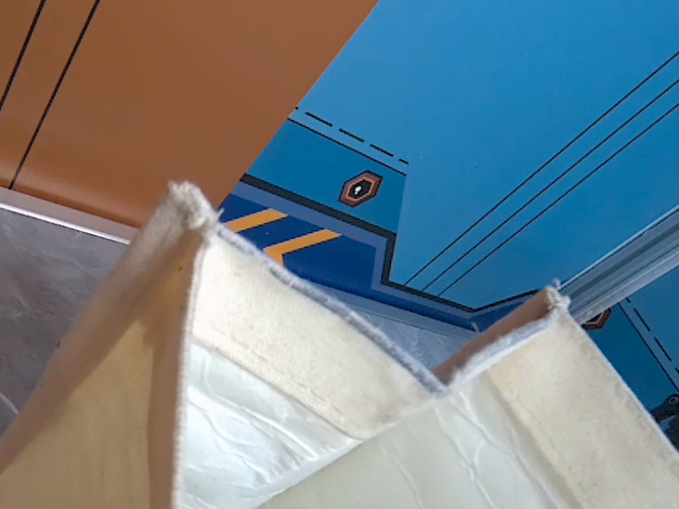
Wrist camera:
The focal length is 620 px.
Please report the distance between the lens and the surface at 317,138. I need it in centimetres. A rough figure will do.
66 centimetres.
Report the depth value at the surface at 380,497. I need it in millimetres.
256 millimetres.
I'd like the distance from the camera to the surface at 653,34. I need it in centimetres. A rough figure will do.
74 centimetres.
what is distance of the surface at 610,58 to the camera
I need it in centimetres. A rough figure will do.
74 centimetres.
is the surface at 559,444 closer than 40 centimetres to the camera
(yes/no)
Yes.
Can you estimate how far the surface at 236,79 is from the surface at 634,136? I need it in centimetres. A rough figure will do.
51 centimetres.
